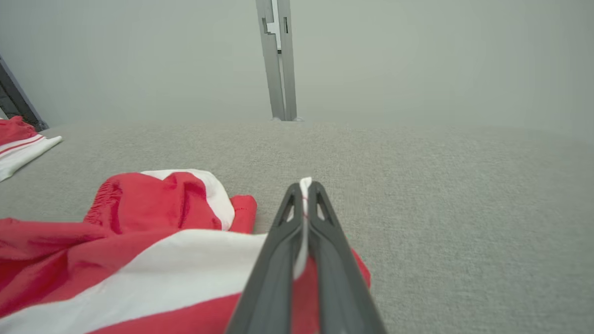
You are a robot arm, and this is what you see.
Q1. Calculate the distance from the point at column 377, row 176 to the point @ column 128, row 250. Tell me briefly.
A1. Straight line: 23.2 cm.

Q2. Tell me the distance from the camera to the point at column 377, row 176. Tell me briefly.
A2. 27.0 cm or so.

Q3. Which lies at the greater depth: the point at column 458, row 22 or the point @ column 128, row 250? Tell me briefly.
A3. It's the point at column 458, row 22.

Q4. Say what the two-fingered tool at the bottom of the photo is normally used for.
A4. It is normally used to grasp and hold objects.

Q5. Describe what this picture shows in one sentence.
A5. A dark two-fingered gripper reaches over a crumpled red and white cloth on a grey textured surface, with another piece of similar cloth at the left edge.

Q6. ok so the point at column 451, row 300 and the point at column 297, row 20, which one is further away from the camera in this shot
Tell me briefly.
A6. The point at column 297, row 20, by depth.

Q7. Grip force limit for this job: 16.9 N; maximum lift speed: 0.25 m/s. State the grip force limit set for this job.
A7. The grip force limit is 16.9 N.

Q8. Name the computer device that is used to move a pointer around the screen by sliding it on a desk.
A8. A mouse

